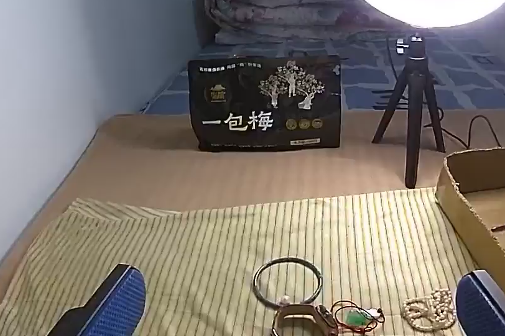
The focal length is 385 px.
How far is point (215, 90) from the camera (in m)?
0.57
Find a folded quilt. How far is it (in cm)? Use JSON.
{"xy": [271, 1], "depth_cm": 117.1}
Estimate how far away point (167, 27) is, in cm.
98.3
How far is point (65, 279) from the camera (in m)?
0.37
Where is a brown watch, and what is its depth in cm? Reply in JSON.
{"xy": [303, 335], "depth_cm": 32.4}
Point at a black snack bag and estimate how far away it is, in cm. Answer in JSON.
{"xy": [268, 104], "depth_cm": 58.0}
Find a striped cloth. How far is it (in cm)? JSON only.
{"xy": [184, 268], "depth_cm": 39.4}
